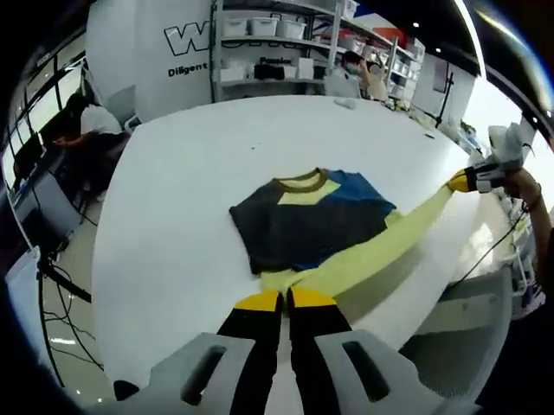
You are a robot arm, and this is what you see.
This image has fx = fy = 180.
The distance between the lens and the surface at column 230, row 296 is 244 mm.
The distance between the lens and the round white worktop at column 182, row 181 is 405 mm.
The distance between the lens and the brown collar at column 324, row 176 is 437 mm.
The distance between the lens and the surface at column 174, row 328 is 194 mm.
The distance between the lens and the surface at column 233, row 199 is 374 mm.
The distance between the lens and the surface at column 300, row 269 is 275 mm.
